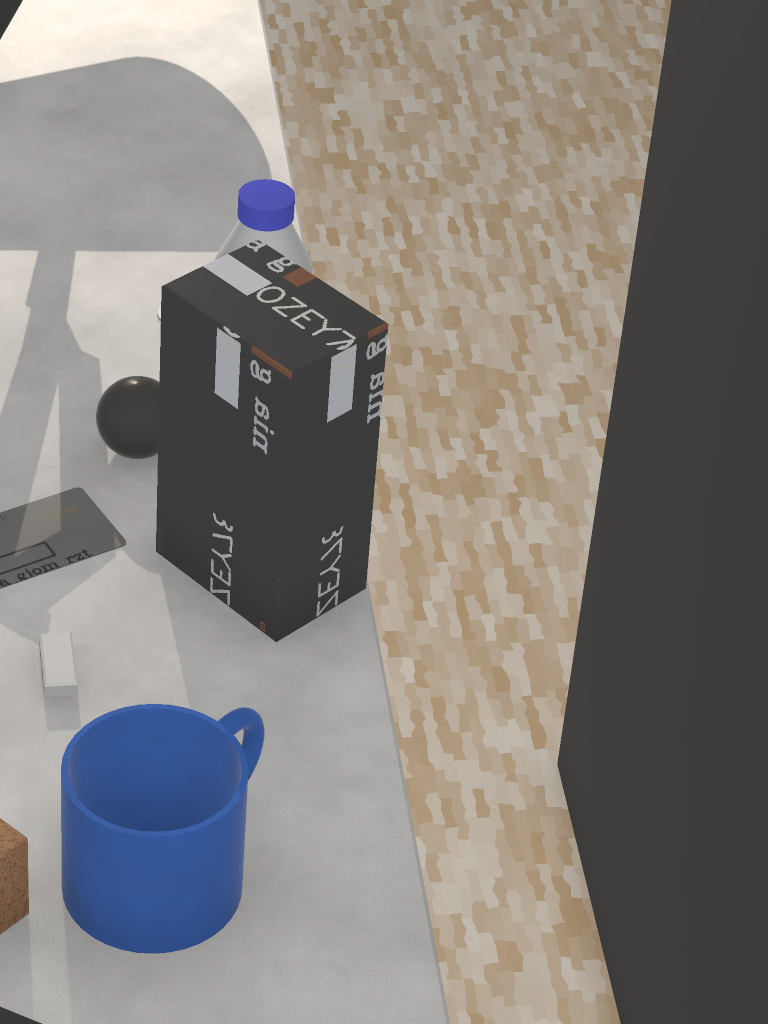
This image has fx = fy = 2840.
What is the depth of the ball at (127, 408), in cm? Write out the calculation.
True span ≈ 4.3 cm
Edge pixels: (127, 377), (127, 457)
Span in pixels = 457 - 377 = 80 px
Distance from the camera = focal length * true span / span in pixels = 2840 * 4.3 / 80 = 152.7 cm
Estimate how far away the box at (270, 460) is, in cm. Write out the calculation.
True span ≈ 19.6 cm
Edge pixels: (267, 635), (275, 250)
Span in pixels = sqrt((275 - 267)^2 + (635 - 250)^2) = 385 px
Distance from the camera = focal length * true span / span in pixels = 2840 * 19.6 / 385 = 144.6 cm
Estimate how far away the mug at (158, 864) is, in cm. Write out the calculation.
True span ≈ 11.2 cm
Edge pixels: (155, 953), (164, 704)
Span in pixels = sqrt((164 - 155)^2 + (953 - 704)^2) = 249 px
Distance from the camera = focal length * true span / span in pixels = 2840 * 11.2 / 249 = 127.7 cm
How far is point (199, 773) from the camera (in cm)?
131.6
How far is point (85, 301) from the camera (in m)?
1.665
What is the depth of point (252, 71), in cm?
187.5
